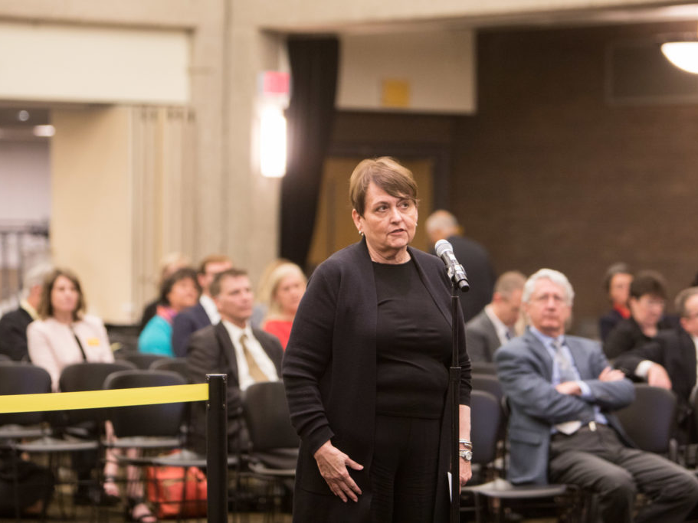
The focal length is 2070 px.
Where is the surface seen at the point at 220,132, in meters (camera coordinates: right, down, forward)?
(-1.29, -1.30, 20.79)

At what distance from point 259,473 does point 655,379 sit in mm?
2495

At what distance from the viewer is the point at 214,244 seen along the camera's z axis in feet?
68.2

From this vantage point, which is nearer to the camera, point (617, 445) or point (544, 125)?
point (617, 445)

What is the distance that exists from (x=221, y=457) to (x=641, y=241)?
17.3 meters

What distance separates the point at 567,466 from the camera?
9.48 metres

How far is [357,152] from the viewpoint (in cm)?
2527

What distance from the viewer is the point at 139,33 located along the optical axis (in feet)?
66.4

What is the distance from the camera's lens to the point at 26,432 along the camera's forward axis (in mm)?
11966

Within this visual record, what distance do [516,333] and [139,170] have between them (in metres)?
7.81

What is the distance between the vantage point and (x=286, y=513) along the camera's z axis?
12093 mm

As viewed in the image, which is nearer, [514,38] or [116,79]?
[116,79]

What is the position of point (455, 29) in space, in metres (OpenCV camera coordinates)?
(1.17, -2.56, 22.86)

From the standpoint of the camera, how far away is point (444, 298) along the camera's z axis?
6.33m

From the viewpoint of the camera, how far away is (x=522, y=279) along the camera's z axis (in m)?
13.2

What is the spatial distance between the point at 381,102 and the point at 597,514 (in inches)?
594

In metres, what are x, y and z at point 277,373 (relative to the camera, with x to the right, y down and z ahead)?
(-0.39, 0.61, 11.30)

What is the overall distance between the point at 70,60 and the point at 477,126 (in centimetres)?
737

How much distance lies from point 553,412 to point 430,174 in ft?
55.1

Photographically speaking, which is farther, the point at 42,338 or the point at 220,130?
the point at 220,130

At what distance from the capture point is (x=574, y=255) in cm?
2482

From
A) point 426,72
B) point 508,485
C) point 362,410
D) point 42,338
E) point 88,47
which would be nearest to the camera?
point 362,410

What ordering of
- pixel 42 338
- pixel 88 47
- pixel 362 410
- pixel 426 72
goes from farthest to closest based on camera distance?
pixel 426 72
pixel 88 47
pixel 42 338
pixel 362 410
